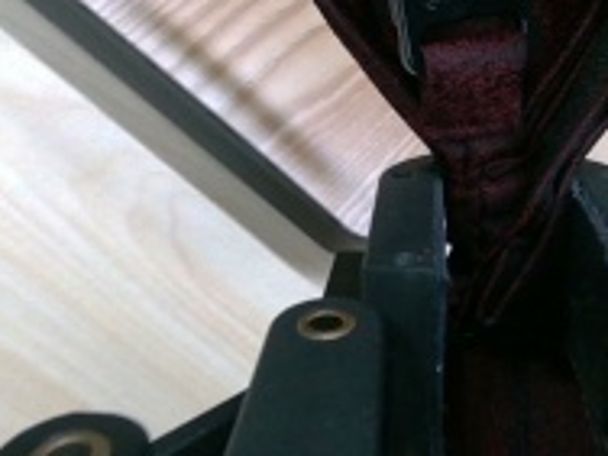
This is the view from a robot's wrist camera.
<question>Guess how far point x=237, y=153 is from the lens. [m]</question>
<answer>0.263 metres</answer>
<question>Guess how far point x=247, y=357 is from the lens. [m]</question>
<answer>0.258 metres</answer>
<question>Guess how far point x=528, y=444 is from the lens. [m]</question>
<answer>0.092 metres</answer>
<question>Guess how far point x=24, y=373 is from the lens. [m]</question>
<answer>0.240 metres</answer>
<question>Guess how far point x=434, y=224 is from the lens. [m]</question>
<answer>0.085 metres</answer>
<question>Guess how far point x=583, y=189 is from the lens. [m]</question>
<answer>0.090 metres</answer>
